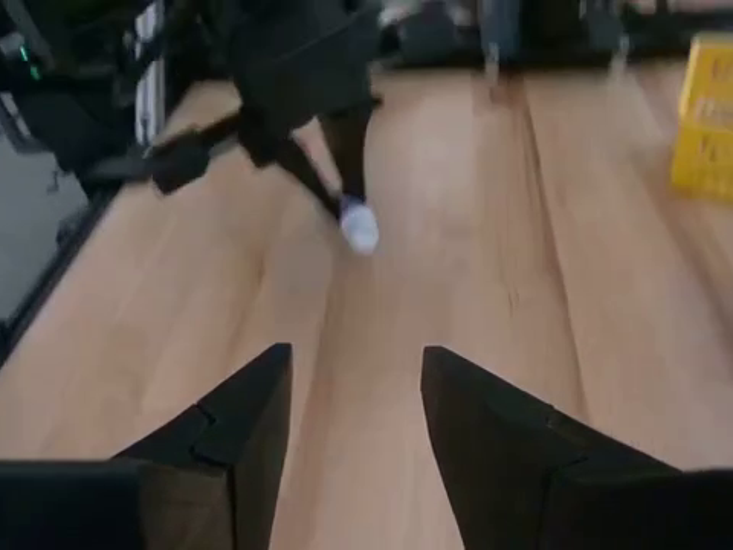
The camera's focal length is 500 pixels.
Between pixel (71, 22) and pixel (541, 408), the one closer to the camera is pixel (541, 408).
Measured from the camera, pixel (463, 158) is 39.3 cm away.
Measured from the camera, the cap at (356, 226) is 30.6 cm away.
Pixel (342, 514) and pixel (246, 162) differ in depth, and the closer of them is pixel (342, 514).
